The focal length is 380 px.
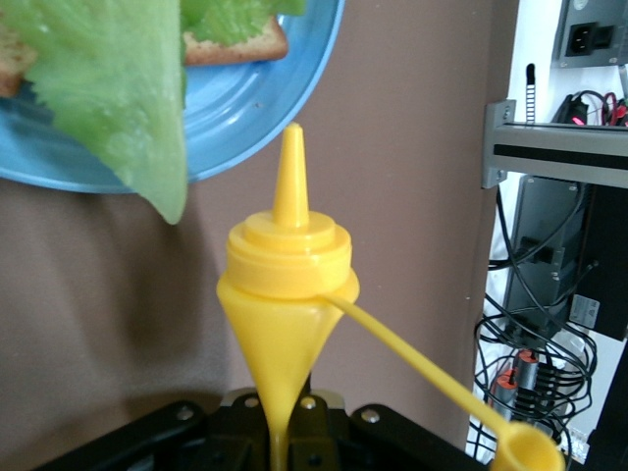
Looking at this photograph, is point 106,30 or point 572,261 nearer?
point 106,30

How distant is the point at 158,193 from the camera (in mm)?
113

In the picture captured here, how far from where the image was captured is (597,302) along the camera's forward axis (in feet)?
1.708

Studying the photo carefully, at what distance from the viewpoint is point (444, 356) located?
43.5 cm

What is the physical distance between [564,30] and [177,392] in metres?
0.519

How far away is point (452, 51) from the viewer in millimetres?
298

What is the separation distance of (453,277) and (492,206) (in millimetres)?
91

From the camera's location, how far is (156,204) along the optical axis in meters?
0.114

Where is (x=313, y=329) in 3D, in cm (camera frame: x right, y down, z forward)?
(-0.1, 2.6, 10.9)

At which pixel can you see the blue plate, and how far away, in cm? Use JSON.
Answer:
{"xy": [265, 109], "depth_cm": 18.1}

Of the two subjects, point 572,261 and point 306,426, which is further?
point 572,261

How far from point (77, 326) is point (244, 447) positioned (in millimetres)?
119

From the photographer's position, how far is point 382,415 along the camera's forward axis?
0.108 m

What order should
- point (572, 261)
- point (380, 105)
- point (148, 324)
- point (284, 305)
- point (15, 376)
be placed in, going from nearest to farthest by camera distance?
point (284, 305) → point (15, 376) → point (148, 324) → point (380, 105) → point (572, 261)

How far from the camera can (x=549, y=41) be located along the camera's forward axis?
411mm

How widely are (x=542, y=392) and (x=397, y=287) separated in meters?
0.493

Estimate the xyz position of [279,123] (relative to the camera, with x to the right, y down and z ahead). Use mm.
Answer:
(-18, -54, 178)

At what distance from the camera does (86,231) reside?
0.529ft

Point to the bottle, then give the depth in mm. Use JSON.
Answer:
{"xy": [285, 294], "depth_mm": 105}
